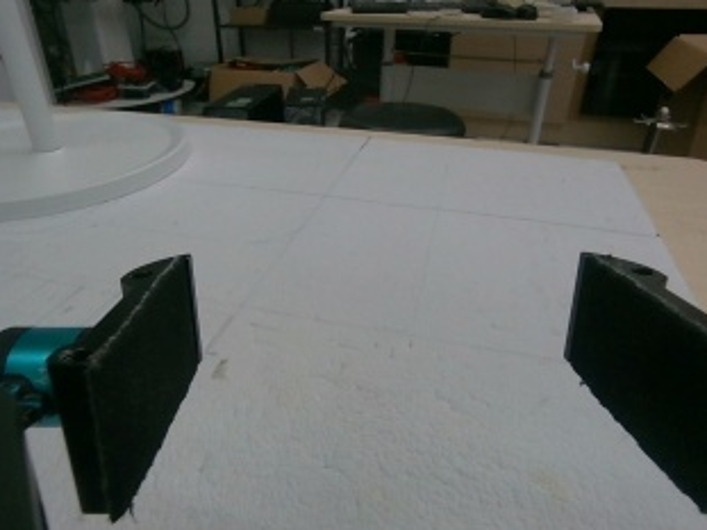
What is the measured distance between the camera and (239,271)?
0.242m

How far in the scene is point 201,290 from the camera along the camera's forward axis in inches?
9.02

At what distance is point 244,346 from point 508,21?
1.450 m

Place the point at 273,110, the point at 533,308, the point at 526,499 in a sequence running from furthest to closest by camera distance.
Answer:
1. the point at 273,110
2. the point at 533,308
3. the point at 526,499

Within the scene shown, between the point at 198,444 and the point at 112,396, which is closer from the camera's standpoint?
the point at 112,396

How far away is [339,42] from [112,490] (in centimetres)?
332.9

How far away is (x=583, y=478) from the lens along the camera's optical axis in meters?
0.151

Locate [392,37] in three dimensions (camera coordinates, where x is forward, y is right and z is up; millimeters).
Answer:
(1908, 147, 879)

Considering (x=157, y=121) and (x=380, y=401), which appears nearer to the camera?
(x=380, y=401)

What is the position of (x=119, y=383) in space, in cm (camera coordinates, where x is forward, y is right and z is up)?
(6.4, -3.1, -1.6)

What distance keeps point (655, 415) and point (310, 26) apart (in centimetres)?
321.7

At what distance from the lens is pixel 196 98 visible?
121.01 inches

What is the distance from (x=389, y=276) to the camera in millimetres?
243

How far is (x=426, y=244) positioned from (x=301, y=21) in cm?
304.6

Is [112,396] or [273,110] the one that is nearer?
[112,396]

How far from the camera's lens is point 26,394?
0.204ft

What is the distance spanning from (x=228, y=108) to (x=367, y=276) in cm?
159.9

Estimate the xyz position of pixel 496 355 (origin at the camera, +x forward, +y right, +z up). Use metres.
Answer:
(0.195, 0.055, -0.035)

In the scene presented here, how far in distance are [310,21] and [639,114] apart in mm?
1847

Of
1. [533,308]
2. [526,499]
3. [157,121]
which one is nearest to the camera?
[526,499]

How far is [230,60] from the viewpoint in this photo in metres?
3.216

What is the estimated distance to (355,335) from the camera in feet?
0.667

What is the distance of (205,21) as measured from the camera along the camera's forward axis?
3.156 meters
